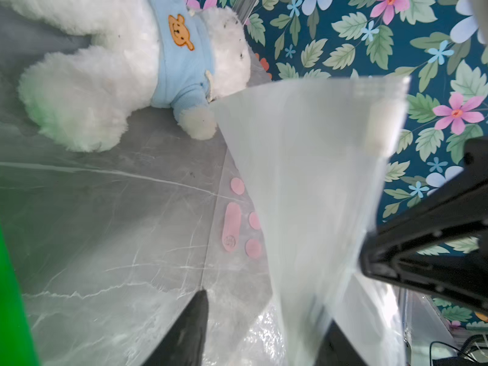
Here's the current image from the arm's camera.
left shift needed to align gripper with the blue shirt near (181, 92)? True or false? True.
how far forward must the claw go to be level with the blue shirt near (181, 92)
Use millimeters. 222 millimeters.
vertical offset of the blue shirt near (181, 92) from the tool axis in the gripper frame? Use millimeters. Up 68 millimeters.
